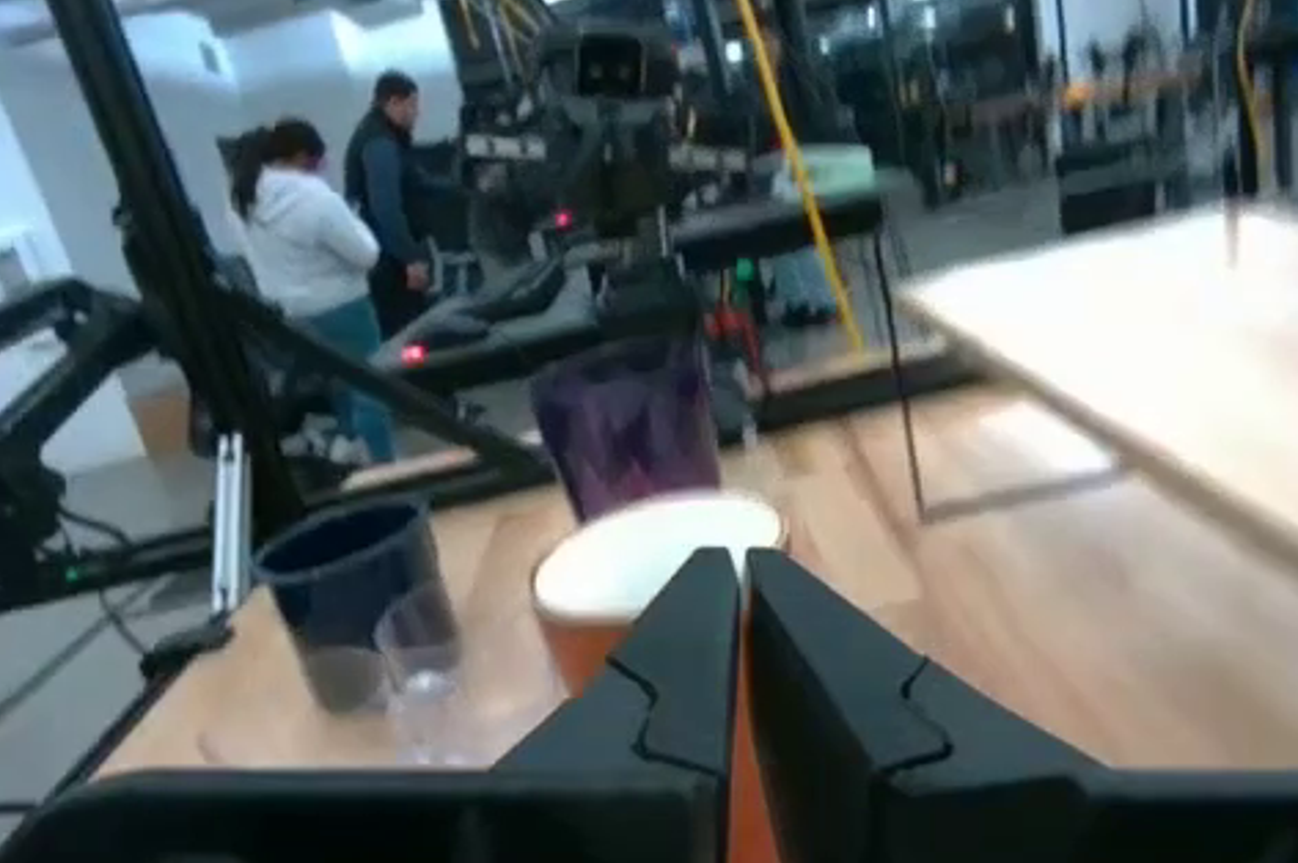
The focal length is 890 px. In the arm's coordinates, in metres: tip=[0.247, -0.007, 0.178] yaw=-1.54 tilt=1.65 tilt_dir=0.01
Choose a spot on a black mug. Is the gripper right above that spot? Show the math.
Black mug: pixel (361, 575)
Where the gripper would land: below the picture
Error right in the picture ≈ -0.198 m
Error up in the picture ≈ 0.324 m
Picture right, in the arm's axes = (cos(yaw), sin(yaw)) = (cos(-1.54), sin(-1.54)) = (0.031, -1.000)
Picture up, in the arm's axes = (-sin(yaw), cos(yaw)) = (1.000, 0.031)
Move = error right × picture right + error up × picture up = -0.198 × (0.031, -1.000) + 0.324 × (1.000, 0.031) = (0.318, 0.208) m
Goal = tip + move = (0.247, -0.007) + (0.318, 0.208) = (0.565, 0.201) m
Distance to move = √(0.318² + 0.208²) = 0.380 m
Lined up (within 0.02 m)? 0.380 ≥ 0.02, so no
